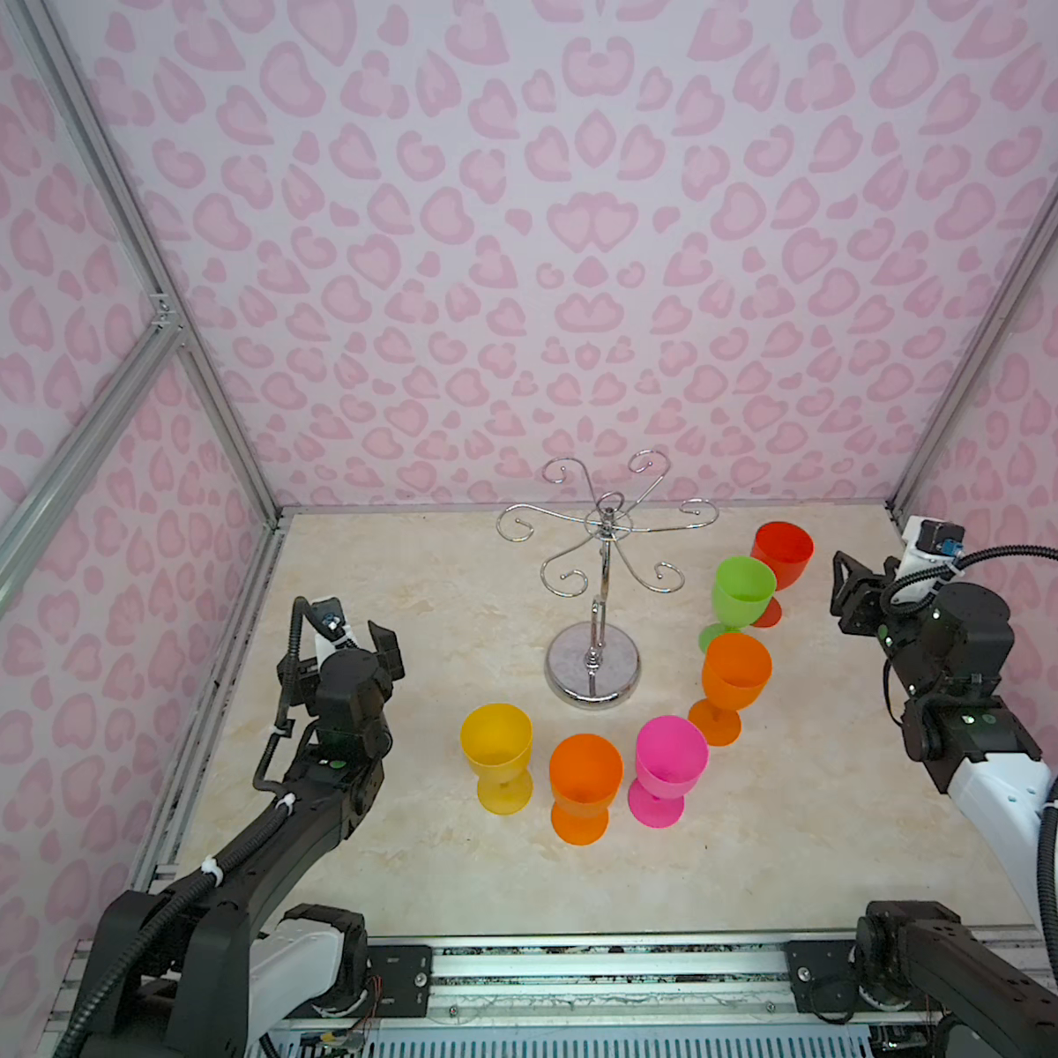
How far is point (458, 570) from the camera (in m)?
1.142
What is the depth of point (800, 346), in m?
1.023
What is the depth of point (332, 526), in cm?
121.3
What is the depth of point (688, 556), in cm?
116.3
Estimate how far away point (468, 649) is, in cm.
103.6
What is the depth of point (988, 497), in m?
1.036
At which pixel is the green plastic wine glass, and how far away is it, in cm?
(745, 587), 96.8 cm
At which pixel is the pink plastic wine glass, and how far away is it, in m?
(672, 756), 0.784 m
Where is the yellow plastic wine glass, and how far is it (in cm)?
(498, 747), 83.2 cm
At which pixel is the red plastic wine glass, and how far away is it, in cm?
(787, 547), 95.7 cm
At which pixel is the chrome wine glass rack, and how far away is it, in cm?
(595, 663), 99.7 cm
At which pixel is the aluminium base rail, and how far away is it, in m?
(663, 987), 0.754 m
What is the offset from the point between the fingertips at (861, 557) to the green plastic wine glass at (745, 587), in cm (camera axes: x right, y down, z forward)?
-8.1, 4.2, 19.0
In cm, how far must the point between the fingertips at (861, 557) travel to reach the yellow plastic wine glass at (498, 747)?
49.7
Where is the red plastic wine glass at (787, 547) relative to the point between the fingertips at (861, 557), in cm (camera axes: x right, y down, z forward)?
-2.3, -1.7, 17.9
